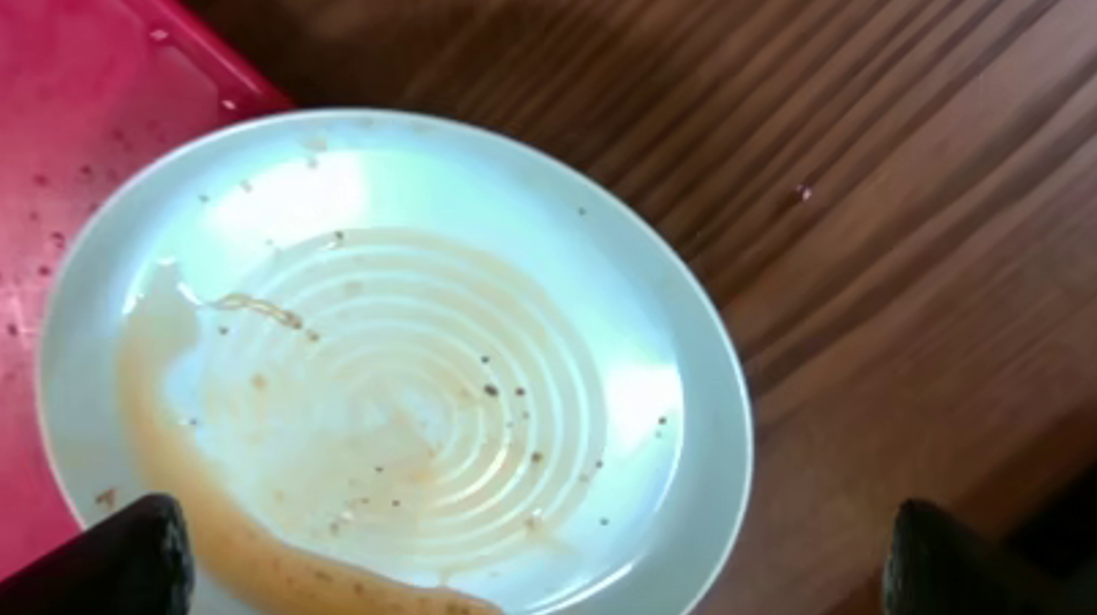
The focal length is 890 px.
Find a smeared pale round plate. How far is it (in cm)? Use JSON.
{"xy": [431, 371], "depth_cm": 24.8}
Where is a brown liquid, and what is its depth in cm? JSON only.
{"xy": [317, 594], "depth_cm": 27.1}
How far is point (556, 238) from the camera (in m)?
0.224
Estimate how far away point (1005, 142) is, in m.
0.237
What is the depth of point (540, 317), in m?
0.236
